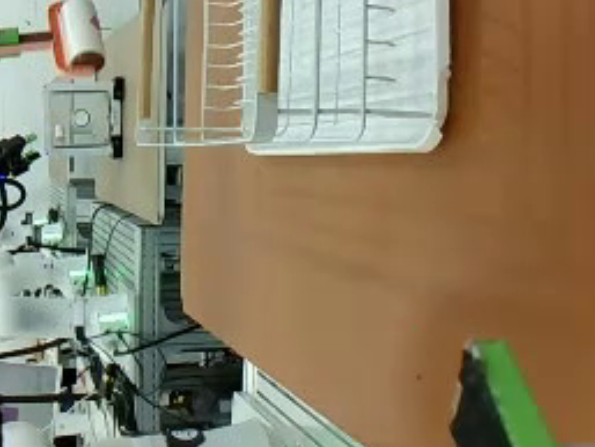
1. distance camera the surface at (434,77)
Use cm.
63
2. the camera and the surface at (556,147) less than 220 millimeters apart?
No.
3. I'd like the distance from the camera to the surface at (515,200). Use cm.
54
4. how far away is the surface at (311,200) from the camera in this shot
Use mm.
905
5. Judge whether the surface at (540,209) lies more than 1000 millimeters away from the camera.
No.
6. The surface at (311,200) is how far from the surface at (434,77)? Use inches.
12
